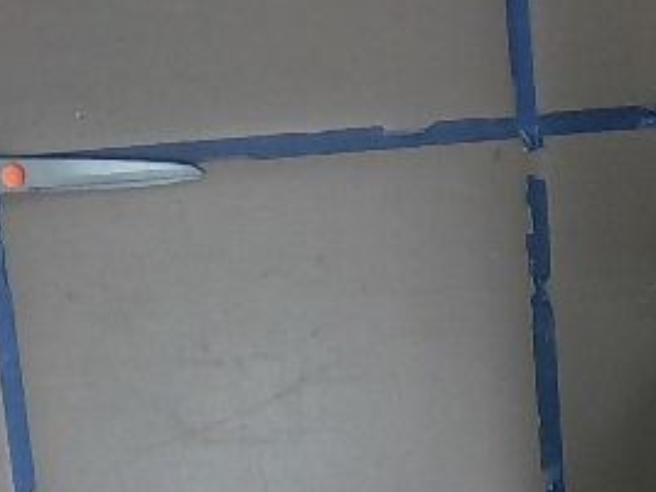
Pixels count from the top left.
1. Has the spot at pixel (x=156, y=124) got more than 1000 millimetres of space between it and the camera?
no
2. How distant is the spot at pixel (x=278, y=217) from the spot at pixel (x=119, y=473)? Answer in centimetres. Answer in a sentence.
Going straight from the spot at pixel (x=119, y=473) to the spot at pixel (x=278, y=217) covers 13.7 centimetres.
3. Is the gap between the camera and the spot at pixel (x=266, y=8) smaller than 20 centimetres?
no
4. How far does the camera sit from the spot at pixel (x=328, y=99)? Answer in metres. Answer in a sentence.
The estimated depth of the spot at pixel (x=328, y=99) from the camera is 0.494 metres.
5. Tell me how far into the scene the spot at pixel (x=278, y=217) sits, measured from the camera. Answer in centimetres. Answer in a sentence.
The spot at pixel (x=278, y=217) appears at a camera distance of 50.2 centimetres.
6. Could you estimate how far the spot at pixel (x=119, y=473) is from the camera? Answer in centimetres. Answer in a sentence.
The distance from the camera to the spot at pixel (x=119, y=473) is 52.2 centimetres.
